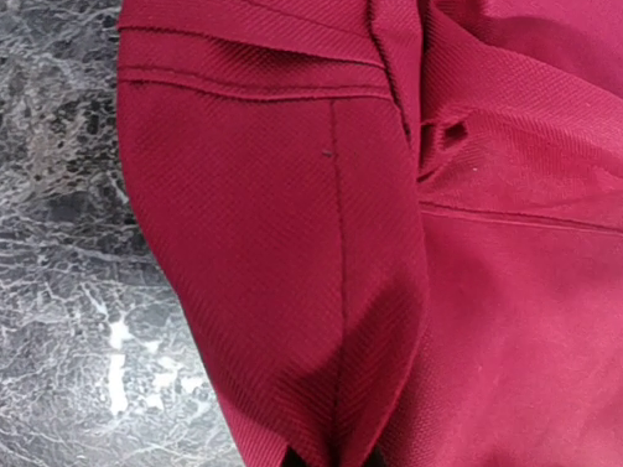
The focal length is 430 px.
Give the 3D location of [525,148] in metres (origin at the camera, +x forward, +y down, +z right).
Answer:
(0.109, -0.024, 0.061)

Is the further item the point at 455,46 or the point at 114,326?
the point at 114,326

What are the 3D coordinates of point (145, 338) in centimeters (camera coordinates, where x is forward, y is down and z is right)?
(13.2, 3.5, -5.5)

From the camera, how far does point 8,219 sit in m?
0.109

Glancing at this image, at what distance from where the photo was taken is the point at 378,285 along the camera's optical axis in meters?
0.084

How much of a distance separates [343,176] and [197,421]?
0.371 ft

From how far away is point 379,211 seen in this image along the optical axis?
0.086m

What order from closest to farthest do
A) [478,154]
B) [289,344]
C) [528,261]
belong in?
1. [289,344]
2. [478,154]
3. [528,261]

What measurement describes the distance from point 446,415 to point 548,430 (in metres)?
0.074

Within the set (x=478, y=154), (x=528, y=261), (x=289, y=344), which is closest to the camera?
(x=289, y=344)

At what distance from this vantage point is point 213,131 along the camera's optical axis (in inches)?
3.28

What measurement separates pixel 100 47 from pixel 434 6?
0.098 m

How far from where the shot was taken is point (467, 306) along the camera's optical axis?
0.127m

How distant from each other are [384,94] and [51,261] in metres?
0.109

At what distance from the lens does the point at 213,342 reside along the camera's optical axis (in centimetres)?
8.4

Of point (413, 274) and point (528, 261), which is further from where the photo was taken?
point (528, 261)

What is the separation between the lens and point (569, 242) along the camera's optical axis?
0.477 ft

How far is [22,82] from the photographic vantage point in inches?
3.99

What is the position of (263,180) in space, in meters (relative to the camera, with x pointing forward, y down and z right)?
(0.082, -0.010, -0.009)

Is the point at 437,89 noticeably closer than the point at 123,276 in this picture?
Yes

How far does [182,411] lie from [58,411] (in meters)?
0.047

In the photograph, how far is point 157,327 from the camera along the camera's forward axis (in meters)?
0.132

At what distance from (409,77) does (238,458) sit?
0.151 meters
